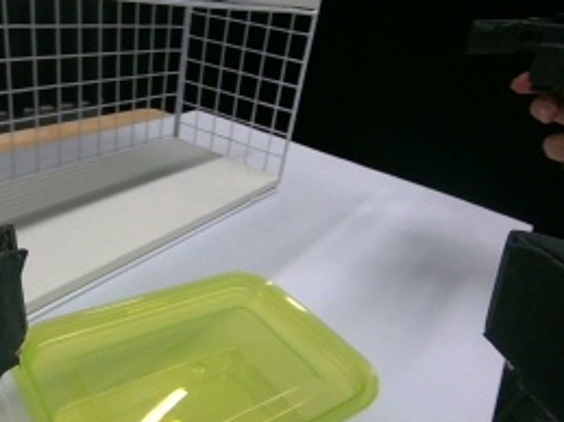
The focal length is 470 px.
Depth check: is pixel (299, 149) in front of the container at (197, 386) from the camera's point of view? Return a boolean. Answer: false
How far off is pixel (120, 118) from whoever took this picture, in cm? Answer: 63.4 centimeters
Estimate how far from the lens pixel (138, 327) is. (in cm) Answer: 28.1 centimeters
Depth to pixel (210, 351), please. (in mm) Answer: 282 millimeters
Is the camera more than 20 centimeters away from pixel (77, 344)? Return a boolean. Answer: true
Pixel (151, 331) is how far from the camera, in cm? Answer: 28.4 centimeters
